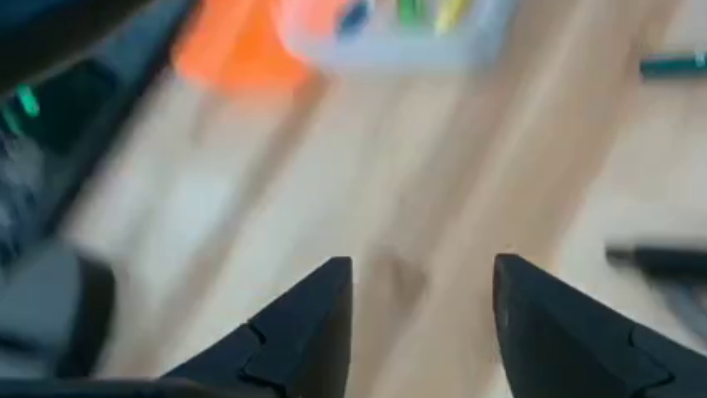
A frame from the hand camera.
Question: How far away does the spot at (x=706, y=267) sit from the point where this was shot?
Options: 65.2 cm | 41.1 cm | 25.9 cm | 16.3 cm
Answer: 16.3 cm

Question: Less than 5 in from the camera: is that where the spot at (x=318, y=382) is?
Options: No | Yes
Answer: Yes

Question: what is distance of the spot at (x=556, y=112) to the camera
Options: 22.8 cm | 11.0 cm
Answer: 22.8 cm

